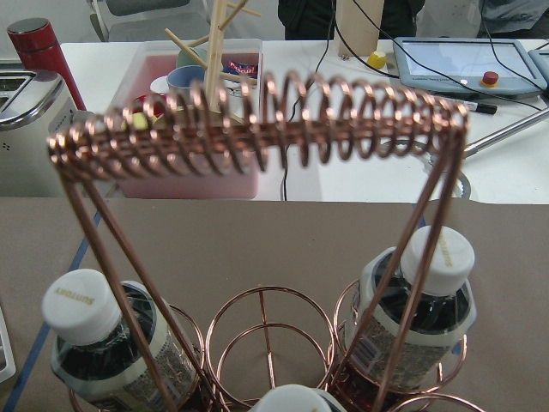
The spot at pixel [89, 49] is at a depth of 41.7 in.
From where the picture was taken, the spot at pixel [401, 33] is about 46.9 in away.
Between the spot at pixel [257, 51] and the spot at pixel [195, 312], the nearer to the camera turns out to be the spot at pixel [195, 312].
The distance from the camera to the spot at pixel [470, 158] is 28.3 in.
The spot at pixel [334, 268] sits 17.4 in from the camera.
